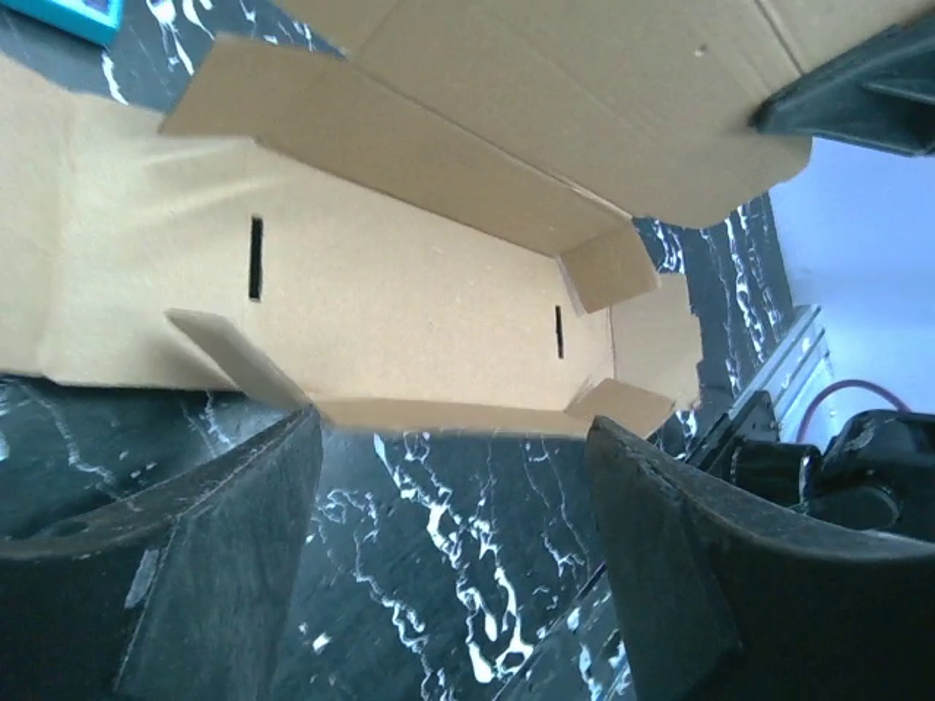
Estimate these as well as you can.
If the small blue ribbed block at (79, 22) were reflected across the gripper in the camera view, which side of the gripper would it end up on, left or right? Right
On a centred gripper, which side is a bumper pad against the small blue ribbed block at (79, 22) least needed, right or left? Right
